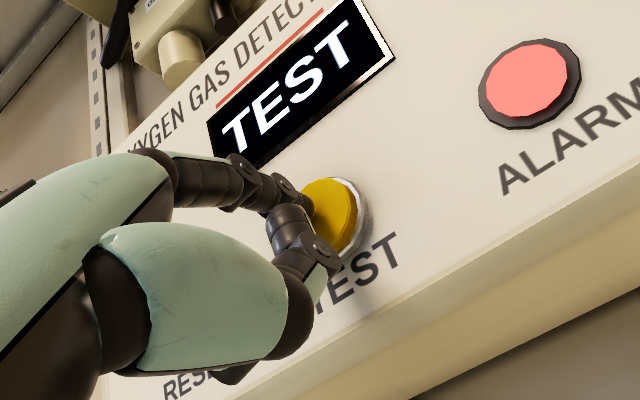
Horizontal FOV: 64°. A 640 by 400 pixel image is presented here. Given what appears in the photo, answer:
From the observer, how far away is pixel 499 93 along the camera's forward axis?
0.546 feet

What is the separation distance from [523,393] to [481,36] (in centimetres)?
15.6

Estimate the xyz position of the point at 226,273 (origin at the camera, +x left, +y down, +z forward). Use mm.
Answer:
(16, 12, 85)

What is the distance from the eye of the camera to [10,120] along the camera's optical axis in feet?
2.55

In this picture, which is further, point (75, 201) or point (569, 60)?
point (569, 60)

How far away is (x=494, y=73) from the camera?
170mm

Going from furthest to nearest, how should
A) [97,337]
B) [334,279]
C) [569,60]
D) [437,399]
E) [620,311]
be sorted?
[437,399] → [620,311] → [334,279] → [569,60] → [97,337]

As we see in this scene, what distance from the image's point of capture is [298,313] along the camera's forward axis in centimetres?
10.2

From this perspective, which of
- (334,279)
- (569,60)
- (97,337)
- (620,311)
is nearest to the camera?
(97,337)

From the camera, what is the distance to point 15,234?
6.9 centimetres

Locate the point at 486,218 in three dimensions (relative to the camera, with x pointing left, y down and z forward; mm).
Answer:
(-52, 6, 160)

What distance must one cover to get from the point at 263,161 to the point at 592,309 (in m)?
0.16

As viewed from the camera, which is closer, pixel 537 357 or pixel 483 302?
pixel 483 302

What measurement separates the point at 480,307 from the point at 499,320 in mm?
24

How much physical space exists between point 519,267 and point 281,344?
0.289ft

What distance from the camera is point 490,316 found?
0.599 feet

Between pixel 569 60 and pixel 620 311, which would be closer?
pixel 569 60

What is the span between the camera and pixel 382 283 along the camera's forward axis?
0.574ft

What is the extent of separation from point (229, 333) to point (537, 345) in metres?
0.19

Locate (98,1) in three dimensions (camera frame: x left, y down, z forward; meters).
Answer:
(0.239, -0.214, 0.551)

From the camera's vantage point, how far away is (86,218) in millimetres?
79

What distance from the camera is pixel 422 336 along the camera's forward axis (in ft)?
0.58

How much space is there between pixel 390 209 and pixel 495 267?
0.138 ft
